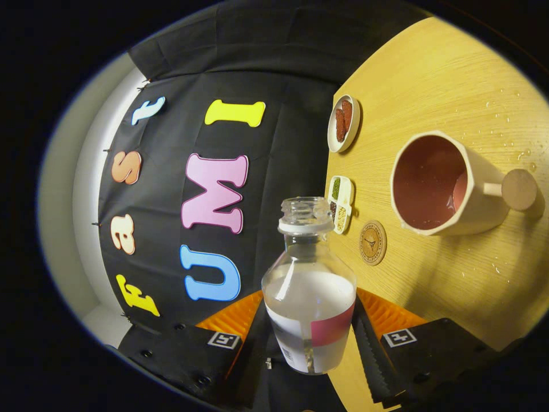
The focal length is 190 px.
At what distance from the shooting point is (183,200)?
0.795 m

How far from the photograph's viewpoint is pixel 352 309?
3.70 inches

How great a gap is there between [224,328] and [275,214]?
712 millimetres

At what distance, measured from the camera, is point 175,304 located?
0.782 metres

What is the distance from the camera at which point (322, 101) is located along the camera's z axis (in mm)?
807

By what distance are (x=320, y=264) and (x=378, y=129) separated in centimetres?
37.4

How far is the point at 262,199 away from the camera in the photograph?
79.5 centimetres

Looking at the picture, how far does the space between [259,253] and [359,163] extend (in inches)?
23.19

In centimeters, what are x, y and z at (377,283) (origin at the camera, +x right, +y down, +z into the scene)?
(17.1, 15.5, 26.0)

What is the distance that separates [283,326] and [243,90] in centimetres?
107.4

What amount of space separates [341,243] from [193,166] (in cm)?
72.6

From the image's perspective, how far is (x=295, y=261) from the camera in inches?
4.07

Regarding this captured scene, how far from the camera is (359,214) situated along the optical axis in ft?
1.227

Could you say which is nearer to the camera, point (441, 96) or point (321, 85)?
point (441, 96)

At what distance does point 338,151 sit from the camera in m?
0.511

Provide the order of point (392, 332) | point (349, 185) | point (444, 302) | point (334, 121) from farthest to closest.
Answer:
point (334, 121) → point (349, 185) → point (444, 302) → point (392, 332)

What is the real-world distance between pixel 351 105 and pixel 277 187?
477mm

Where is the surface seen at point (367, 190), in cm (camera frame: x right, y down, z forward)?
(19.0, -3.8, 35.2)

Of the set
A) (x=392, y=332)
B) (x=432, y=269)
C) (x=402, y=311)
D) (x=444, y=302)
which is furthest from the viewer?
(x=432, y=269)

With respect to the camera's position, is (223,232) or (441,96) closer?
(441,96)

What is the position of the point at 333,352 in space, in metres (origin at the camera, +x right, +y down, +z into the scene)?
(0.036, 0.129, 0.096)

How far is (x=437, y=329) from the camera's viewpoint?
1.68 inches

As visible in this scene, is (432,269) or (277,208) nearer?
(432,269)
